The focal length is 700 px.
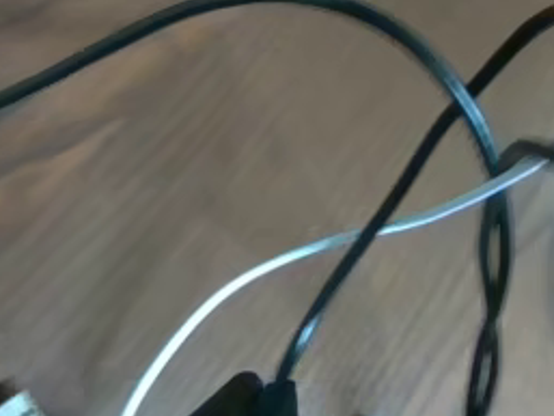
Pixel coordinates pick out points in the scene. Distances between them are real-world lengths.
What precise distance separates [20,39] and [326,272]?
13.7 cm

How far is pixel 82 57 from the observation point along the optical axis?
26.8 centimetres

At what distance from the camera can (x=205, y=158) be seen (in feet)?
0.906

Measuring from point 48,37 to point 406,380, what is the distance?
0.186 meters

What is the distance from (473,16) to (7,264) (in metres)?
0.250

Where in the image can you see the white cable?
(236,287)

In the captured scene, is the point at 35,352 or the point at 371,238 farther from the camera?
the point at 371,238

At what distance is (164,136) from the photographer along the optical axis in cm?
27.2

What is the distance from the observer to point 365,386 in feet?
0.912

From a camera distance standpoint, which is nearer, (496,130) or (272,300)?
(272,300)

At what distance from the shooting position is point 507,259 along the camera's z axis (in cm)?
32.5

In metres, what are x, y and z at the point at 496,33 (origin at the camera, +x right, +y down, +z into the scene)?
(0.119, -0.096, 0.364)

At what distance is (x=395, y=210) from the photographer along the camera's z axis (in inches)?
12.02

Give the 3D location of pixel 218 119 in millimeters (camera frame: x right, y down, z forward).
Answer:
(-21, -35, 283)

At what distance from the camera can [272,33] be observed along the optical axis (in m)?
0.304

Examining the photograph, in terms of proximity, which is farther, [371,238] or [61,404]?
[371,238]

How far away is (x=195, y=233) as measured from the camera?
267 mm

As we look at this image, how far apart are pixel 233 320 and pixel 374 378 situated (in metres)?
0.062
